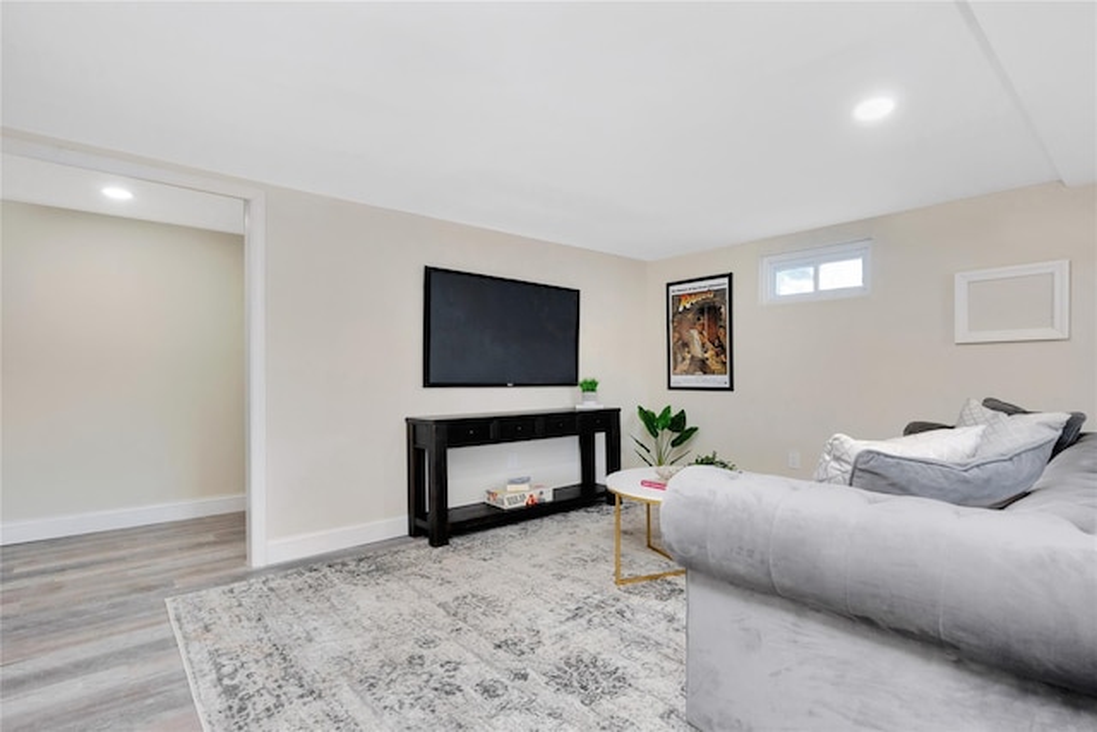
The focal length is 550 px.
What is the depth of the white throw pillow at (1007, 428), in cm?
156.6
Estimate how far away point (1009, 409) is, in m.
2.07
